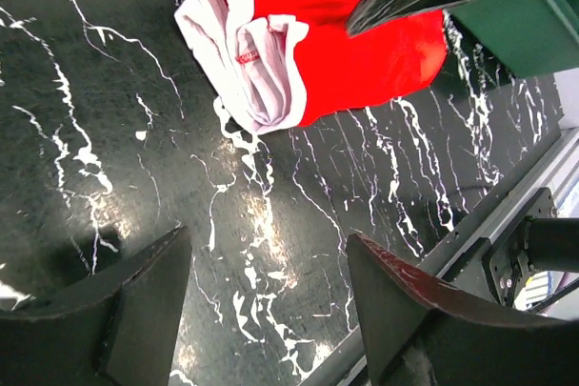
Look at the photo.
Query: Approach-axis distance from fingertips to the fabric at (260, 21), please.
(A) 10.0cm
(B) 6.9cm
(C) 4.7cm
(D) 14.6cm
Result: D
